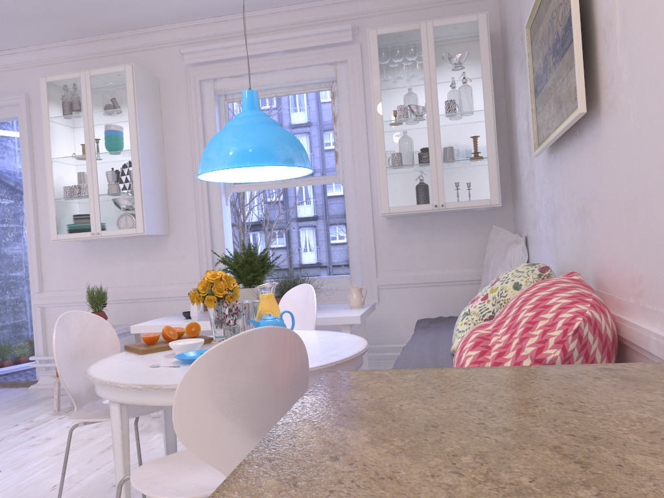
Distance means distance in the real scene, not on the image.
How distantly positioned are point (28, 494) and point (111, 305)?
238cm

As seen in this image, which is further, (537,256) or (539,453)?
(537,256)

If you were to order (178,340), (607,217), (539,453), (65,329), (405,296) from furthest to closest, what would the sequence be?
(405,296) > (178,340) > (65,329) > (607,217) > (539,453)

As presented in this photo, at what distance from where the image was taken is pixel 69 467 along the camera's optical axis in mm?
2967

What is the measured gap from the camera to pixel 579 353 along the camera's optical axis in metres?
1.56

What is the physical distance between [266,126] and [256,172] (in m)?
0.45

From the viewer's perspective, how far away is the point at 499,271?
3.81m

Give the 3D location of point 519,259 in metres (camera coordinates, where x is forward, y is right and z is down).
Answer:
(3.69, 1.21, 0.07)

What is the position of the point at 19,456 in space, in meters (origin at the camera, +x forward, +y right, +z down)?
(3.19, -1.73, 1.15)

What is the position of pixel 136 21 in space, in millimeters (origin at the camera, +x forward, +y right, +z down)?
(4546, -1546, -1802)

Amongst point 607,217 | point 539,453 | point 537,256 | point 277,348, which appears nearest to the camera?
point 539,453

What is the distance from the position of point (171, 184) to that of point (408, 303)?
2166 millimetres

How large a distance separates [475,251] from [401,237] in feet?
1.83

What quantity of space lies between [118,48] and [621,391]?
16.4 feet

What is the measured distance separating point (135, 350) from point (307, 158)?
1.17 meters

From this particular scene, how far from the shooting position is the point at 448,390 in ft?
2.41

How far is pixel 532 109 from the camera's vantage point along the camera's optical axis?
2.70 meters

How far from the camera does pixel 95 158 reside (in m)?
4.45

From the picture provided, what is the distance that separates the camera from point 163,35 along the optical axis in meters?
4.73

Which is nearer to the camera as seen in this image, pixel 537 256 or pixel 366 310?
pixel 537 256

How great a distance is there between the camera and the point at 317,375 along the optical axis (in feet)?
6.61

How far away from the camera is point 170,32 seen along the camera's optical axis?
471cm

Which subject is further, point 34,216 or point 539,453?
point 34,216
